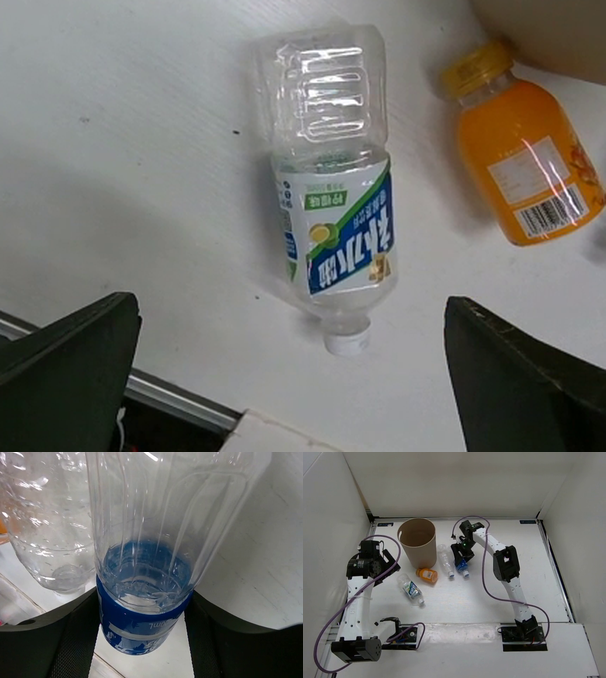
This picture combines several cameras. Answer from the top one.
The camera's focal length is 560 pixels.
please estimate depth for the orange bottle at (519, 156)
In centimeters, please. Roughly 30.8 centimeters from the viewpoint.
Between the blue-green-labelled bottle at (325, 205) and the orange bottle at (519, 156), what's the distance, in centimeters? Looks like 11.3 centimeters.
